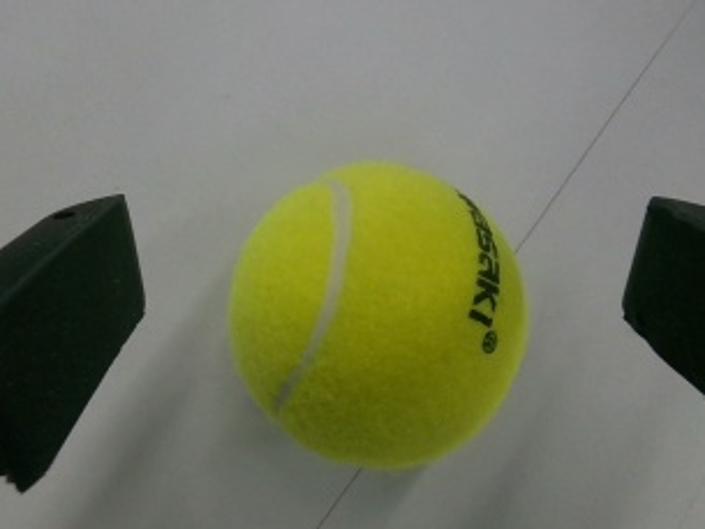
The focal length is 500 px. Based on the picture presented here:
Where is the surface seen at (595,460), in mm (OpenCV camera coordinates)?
(75, 60, 154)

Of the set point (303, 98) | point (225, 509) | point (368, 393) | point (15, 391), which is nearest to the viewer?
point (15, 391)

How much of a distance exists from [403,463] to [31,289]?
70 mm

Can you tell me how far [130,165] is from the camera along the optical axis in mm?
142

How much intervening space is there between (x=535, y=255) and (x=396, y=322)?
3.75 inches

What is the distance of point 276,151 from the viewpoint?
15.1 cm

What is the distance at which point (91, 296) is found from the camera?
75 millimetres

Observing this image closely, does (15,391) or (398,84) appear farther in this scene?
(398,84)

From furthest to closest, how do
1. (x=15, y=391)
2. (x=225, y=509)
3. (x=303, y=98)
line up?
1. (x=303, y=98)
2. (x=225, y=509)
3. (x=15, y=391)

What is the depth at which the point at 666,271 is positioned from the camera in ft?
0.266

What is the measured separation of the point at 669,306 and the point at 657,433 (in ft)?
0.336

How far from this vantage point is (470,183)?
0.531ft

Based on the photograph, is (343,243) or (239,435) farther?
(239,435)

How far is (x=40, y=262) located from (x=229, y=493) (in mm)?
91

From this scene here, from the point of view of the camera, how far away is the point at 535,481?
0.489 feet

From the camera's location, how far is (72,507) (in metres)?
0.125

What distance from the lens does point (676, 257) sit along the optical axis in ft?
0.260

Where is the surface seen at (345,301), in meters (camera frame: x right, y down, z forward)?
(-0.001, 0.006, 0.084)

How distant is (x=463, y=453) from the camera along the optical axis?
0.146 m

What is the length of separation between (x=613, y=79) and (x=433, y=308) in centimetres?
14.6

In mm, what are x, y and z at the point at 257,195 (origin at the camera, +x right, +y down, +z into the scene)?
(-28, -20, 148)

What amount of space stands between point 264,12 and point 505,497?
0.543 feet

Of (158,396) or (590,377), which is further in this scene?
(590,377)
